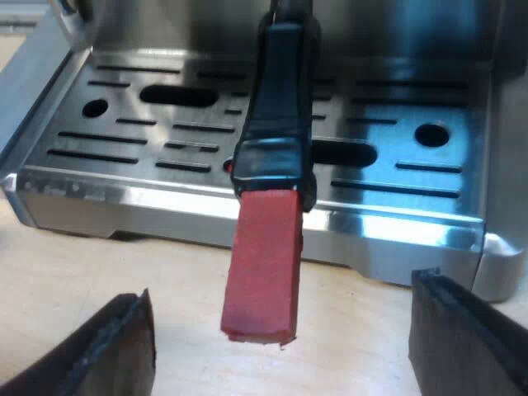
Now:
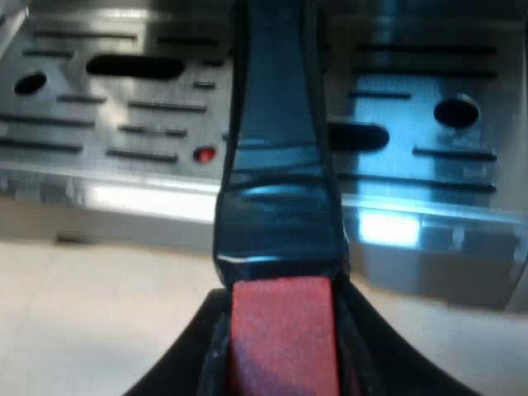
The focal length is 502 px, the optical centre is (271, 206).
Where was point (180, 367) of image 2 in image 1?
on the gripper
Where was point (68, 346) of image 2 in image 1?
hidden
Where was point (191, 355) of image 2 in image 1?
on the gripper
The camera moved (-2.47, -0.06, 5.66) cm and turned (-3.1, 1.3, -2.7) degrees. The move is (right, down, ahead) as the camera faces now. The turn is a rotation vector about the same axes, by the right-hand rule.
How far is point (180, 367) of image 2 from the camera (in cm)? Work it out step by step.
In image 1: it moves with the camera, so can't triangulate
Depth by eye ≈ 7.7 cm
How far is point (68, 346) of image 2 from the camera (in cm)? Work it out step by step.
In image 1: hidden, so can't triangulate
Depth by eye ≈ 25.5 cm
